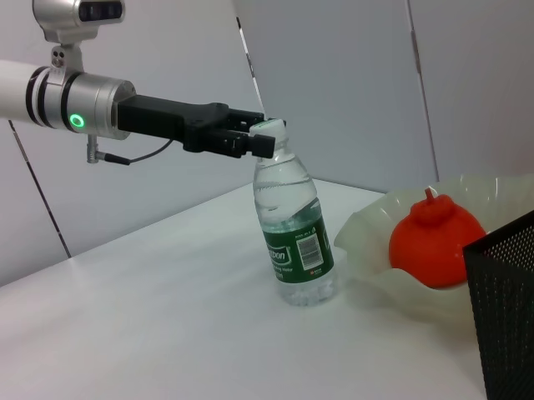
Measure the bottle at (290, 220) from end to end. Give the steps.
Real size ≈ 18.1 cm
Opposite edges: (267, 120), (311, 305)
Size in the image = sqrt((311 - 267)^2 + (305 - 120)^2) = 190 px
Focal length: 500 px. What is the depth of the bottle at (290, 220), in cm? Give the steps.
Depth = focal length * real size / size in the image = 500 * 18.1 / 190 = 47.6 cm
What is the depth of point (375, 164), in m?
0.71
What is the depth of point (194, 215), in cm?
85.8
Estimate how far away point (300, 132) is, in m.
0.85
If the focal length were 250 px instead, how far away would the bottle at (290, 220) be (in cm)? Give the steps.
Depth = focal length * real size / size in the image = 250 * 18.1 / 190 = 23.8 cm
